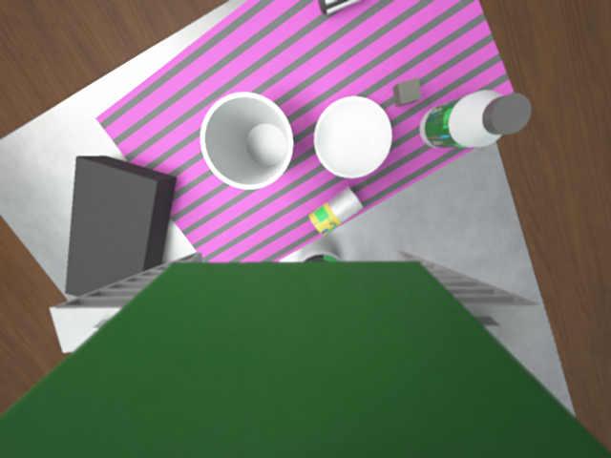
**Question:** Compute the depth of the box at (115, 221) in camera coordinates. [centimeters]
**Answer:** about 33 cm

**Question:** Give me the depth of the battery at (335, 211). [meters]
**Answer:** about 0.34 m

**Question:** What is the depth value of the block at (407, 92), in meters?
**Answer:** about 0.31 m

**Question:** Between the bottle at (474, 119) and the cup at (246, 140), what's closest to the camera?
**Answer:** the bottle

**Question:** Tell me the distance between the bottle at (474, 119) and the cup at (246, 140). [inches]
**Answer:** about 10 in

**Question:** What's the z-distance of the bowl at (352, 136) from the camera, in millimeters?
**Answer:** about 339 mm

